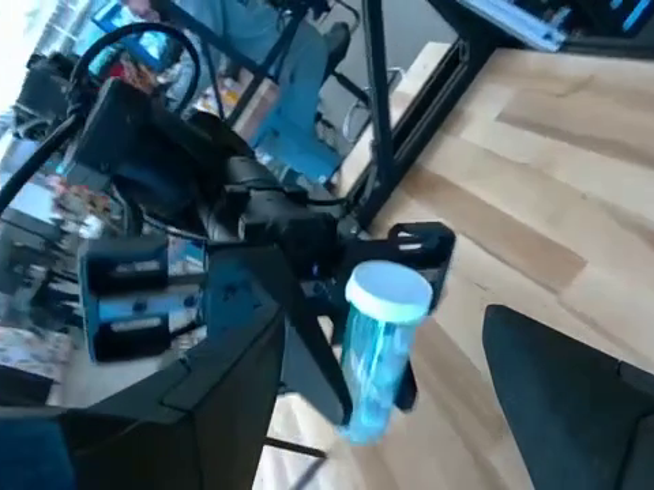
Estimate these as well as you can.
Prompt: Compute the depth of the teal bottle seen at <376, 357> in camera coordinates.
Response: 0.15m

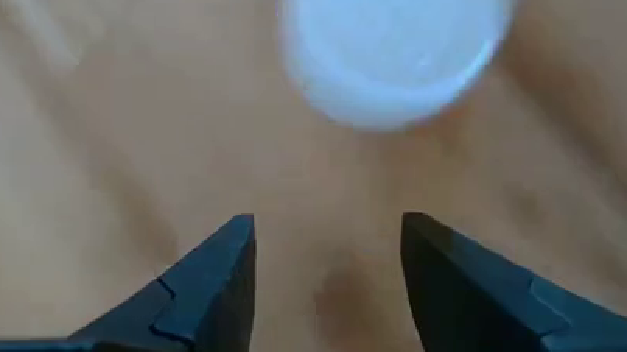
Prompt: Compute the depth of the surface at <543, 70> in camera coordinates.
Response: 0.11m

